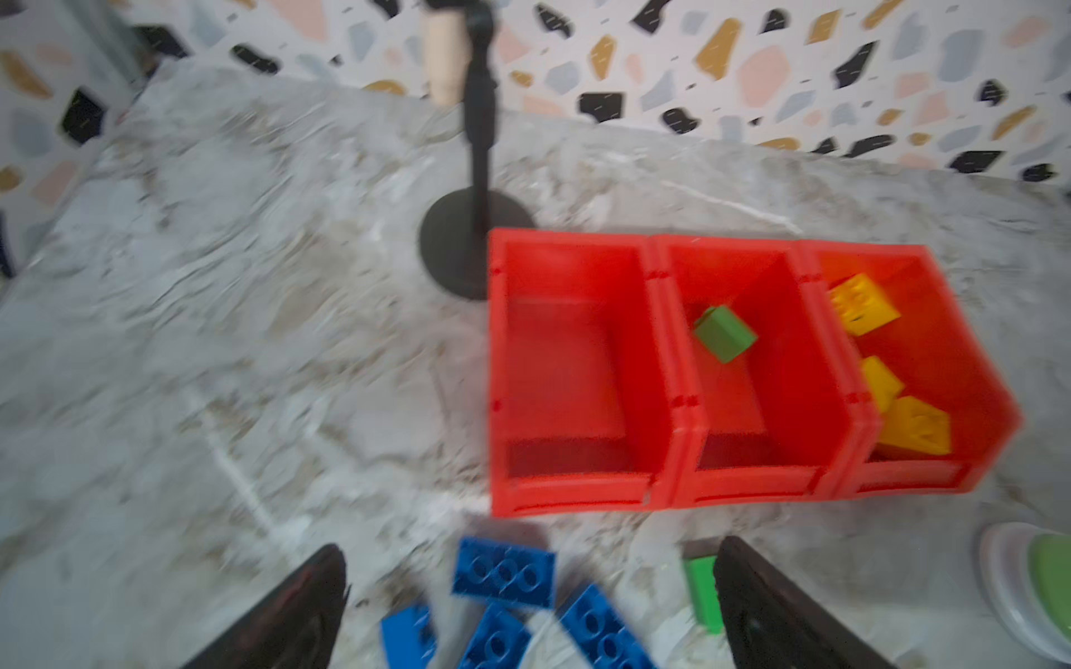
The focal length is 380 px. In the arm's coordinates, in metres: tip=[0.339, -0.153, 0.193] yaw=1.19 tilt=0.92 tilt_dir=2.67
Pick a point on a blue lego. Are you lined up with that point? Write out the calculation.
Blue lego: at (503, 572)
Going straight down, the gripper lands at: (493, 556)
Offset right in the image ≈ 0.007 m
Offset up in the image ≈ -0.009 m
Image right, in the arm's axes = (cos(yaw), sin(yaw)) = (cos(1.19), sin(1.19)) = (0.372, 0.928)
Image up, in the arm's axes = (-sin(yaw), cos(yaw)) = (-0.928, 0.372)
Move = offset right · image right + offset up · image up = 0.007 · (0.372, 0.928) + (-0.009) · (-0.928, 0.372) = (0.011, 0.003) m
Goal = tip + move = (0.339, -0.153) + (0.011, 0.003) = (0.350, -0.150) m
Distance to move = √(0.011² + 0.003²) = 0.011 m
Lined up (within 0.02 m)? 0.011 < 0.02, so yes
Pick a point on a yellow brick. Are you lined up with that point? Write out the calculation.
Yellow brick: at (860, 303)
Going straight down, the gripper lands at: (493, 556)
Offset right in the image ≈ 0.297 m
Offset up in the image ≈ 0.173 m
Image right, in the arm's axes = (cos(yaw), sin(yaw)) = (cos(1.19), sin(1.19)) = (0.372, 0.928)
Image up, in the arm's axes = (-sin(yaw), cos(yaw)) = (-0.928, 0.372)
Move = offset right · image right + offset up · image up = 0.297 · (0.372, 0.928) + 0.173 · (-0.928, 0.372) = (-0.050, 0.340) m
Goal = tip + move = (0.339, -0.153) + (-0.050, 0.340) = (0.289, 0.187) m
Distance to move = √((-0.050)² + 0.340²) = 0.344 m
Lined up (within 0.02 m)? 0.344 ≥ 0.02, so no
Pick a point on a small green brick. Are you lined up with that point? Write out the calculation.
Small green brick: at (723, 333)
Going straight down, the gripper lands at: (493, 556)
Offset right in the image ≈ 0.186 m
Offset up in the image ≈ 0.154 m
Image right, in the arm's axes = (cos(yaw), sin(yaw)) = (cos(1.19), sin(1.19)) = (0.372, 0.928)
Image up, in the arm's axes = (-sin(yaw), cos(yaw)) = (-0.928, 0.372)
Move = offset right · image right + offset up · image up = 0.186 · (0.372, 0.928) + 0.154 · (-0.928, 0.372) = (-0.074, 0.230) m
Goal = tip + move = (0.339, -0.153) + (-0.074, 0.230) = (0.265, 0.077) m
Distance to move = √((-0.074)² + 0.230²) = 0.242 m
Lined up (within 0.02 m)? 0.242 ≥ 0.02, so no
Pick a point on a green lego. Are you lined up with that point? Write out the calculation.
Green lego: at (697, 567)
Going straight down, the gripper lands at: (493, 556)
Offset right in the image ≈ 0.139 m
Offset up in the image ≈ -0.008 m
Image right, in the arm's axes = (cos(yaw), sin(yaw)) = (cos(1.19), sin(1.19)) = (0.372, 0.928)
Image up, in the arm's axes = (-sin(yaw), cos(yaw)) = (-0.928, 0.372)
Move = offset right · image right + offset up · image up = 0.139 · (0.372, 0.928) + (-0.008) · (-0.928, 0.372) = (0.059, 0.126) m
Goal = tip + move = (0.339, -0.153) + (0.059, 0.126) = (0.398, -0.027) m
Distance to move = √(0.059² + 0.126²) = 0.139 m
Lined up (within 0.02 m)? 0.139 ≥ 0.02, so no
